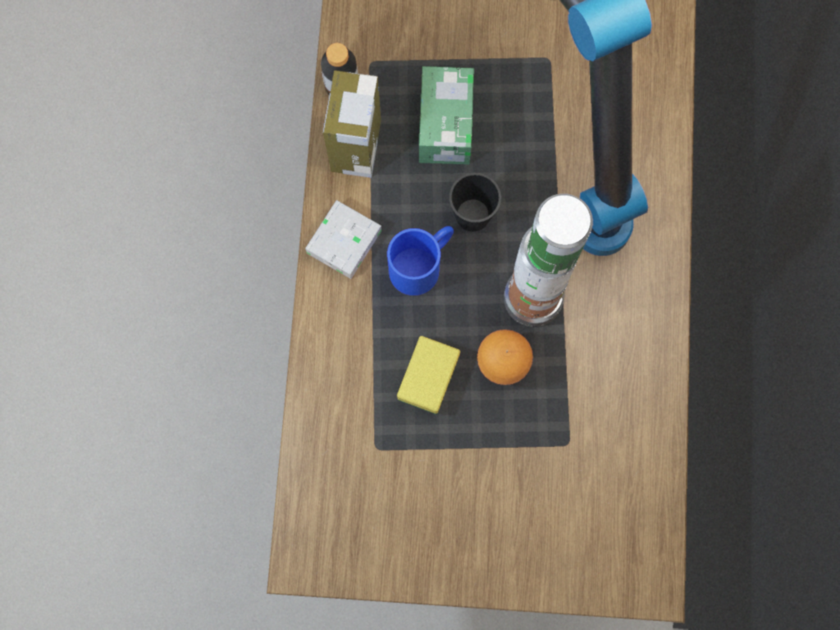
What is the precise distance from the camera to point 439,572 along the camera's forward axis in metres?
1.702

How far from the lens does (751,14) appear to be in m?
1.995

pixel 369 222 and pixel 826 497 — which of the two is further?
pixel 369 222

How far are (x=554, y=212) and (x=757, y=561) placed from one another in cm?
65.1

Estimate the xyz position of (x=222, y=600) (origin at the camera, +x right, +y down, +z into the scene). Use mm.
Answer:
(-369, 533, 2309)

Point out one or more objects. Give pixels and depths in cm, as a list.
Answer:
- sponge (428, 375): 173.4 cm
- mug (416, 259): 180.0 cm

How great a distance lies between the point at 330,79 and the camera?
1793 mm

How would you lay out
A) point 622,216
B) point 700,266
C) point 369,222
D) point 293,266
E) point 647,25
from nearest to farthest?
point 647,25 < point 622,216 < point 369,222 < point 700,266 < point 293,266

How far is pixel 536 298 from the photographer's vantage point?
164.3 centimetres

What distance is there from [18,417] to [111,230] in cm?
40.8

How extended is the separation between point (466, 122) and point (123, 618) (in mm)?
1168

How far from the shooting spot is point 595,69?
1.446m

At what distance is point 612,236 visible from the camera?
1.776m

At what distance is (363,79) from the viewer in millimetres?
1700

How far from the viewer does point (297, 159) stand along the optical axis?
2.510 meters

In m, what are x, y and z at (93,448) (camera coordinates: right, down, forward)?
(-0.628, 0.256, 2.374)

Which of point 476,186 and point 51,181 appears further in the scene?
point 51,181

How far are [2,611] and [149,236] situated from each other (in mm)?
767
